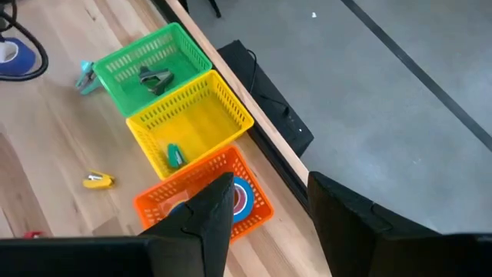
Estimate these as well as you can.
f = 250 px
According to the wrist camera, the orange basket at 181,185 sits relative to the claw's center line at 14 centimetres down.
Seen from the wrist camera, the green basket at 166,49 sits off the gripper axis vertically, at 5 centimetres up.
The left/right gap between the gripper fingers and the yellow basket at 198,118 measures 10 centimetres to the left.
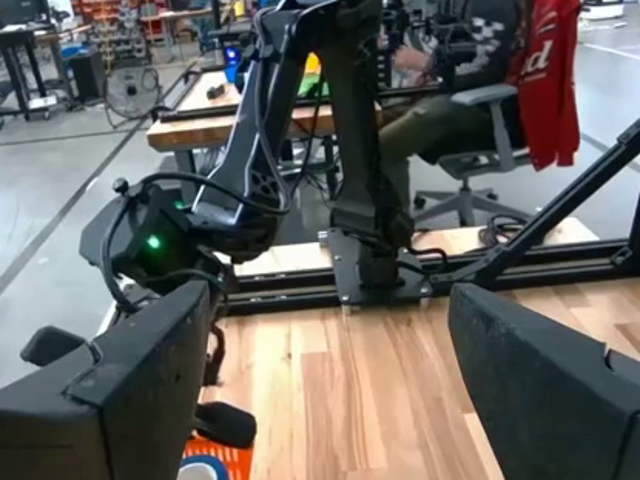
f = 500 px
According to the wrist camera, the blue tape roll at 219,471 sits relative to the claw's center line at 28 centimetres down.
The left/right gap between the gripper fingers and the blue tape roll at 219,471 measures 7 centimetres to the left.
